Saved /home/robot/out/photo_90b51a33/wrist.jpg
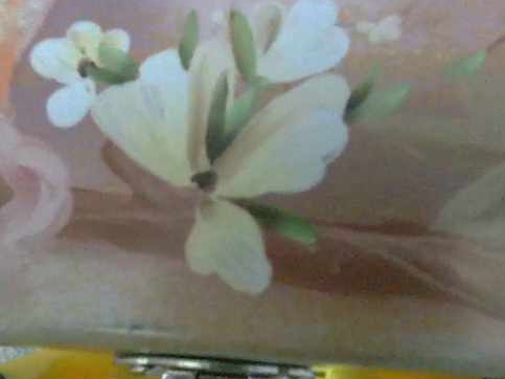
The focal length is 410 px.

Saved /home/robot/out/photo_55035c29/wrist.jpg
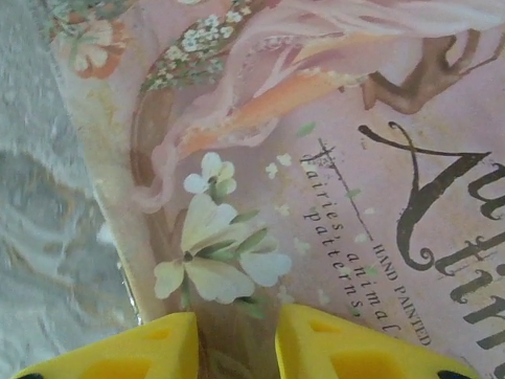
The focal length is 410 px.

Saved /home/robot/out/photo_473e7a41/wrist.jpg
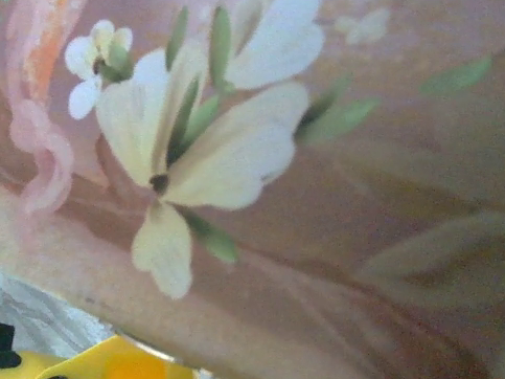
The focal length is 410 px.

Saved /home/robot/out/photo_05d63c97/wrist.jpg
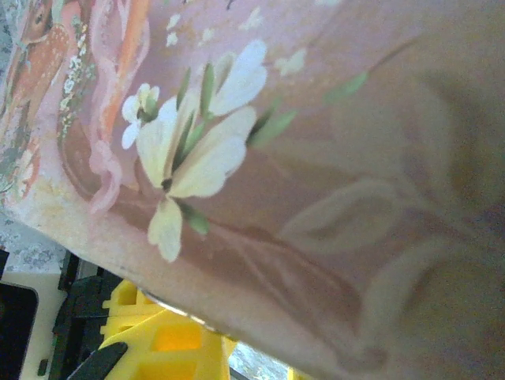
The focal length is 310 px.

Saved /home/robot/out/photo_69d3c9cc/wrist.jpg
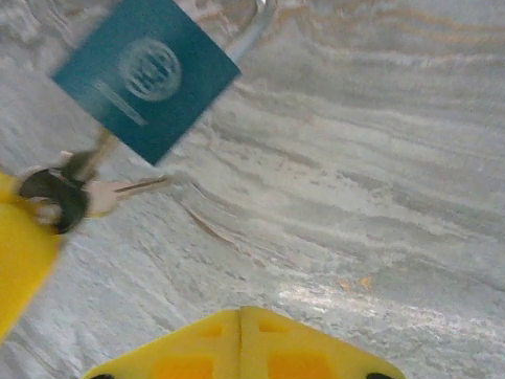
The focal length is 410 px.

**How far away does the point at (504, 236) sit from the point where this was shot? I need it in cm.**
About 10.8 centimeters.

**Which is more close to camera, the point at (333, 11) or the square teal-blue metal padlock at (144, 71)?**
The square teal-blue metal padlock at (144, 71).

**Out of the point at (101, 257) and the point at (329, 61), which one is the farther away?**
The point at (101, 257).

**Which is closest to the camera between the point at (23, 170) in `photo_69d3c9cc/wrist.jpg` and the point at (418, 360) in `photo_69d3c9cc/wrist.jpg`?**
The point at (418, 360) in `photo_69d3c9cc/wrist.jpg`.

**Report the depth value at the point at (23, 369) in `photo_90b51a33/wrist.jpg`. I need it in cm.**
About 6.6 centimeters.

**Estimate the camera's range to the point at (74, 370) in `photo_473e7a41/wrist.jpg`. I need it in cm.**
About 6.5 centimeters.

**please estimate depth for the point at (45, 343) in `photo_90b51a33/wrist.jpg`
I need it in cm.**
About 5.3 centimeters.

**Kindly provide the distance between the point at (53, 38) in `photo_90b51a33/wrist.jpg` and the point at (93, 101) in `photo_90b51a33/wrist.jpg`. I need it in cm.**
About 1.2 centimeters.

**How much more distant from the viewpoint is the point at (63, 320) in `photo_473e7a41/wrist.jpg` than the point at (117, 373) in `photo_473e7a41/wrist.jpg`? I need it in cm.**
About 23.1 centimeters.

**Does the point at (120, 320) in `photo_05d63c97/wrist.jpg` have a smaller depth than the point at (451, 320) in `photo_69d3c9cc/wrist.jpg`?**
No.

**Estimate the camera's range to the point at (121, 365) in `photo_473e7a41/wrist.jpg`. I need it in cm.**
About 6.7 centimeters.

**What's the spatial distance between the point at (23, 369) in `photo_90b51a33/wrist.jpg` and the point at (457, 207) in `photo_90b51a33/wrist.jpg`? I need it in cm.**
About 7.1 centimeters.

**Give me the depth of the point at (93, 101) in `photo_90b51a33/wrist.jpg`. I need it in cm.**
About 5.7 centimeters.

